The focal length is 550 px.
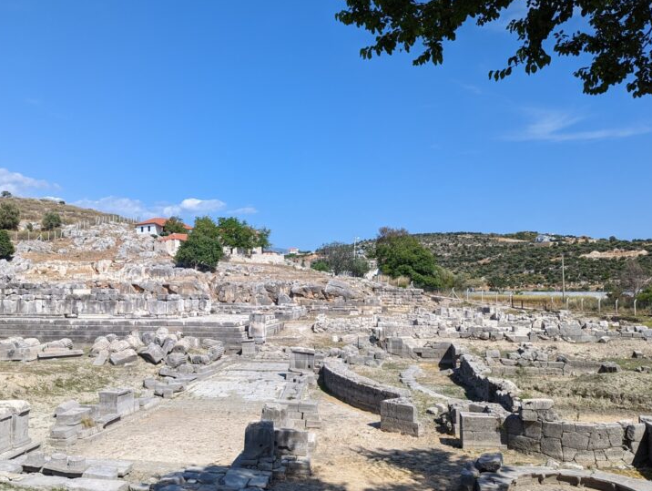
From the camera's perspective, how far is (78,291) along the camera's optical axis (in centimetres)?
3684

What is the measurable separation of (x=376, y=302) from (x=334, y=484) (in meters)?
37.3

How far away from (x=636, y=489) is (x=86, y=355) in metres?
18.4

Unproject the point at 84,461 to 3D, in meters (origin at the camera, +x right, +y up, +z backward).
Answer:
(-4.01, -3.59, -8.81)

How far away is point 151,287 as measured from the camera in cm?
4371

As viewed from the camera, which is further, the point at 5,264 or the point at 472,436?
the point at 5,264

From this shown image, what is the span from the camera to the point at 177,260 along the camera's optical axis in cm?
5575

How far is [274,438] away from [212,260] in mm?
46061

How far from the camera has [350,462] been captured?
33.6 ft

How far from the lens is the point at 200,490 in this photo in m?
7.91

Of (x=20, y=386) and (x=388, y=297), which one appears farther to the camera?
(x=388, y=297)

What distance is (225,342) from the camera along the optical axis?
2421cm

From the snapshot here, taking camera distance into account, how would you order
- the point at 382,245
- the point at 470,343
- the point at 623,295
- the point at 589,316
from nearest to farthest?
1. the point at 470,343
2. the point at 589,316
3. the point at 623,295
4. the point at 382,245

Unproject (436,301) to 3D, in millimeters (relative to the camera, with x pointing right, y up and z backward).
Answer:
(9550, -4979, -49701)

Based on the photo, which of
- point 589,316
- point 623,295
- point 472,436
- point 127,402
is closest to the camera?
point 472,436

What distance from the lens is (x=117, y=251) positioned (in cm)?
5811

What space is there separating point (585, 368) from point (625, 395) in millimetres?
5151

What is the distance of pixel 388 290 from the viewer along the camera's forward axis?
166ft

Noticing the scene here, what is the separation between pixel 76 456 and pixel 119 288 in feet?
120

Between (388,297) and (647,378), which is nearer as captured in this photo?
(647,378)

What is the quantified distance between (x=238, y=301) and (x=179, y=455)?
3483 cm

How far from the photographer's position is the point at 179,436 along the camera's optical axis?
38.0 ft

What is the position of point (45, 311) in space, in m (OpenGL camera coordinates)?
(-15.71, -3.75, -29.59)
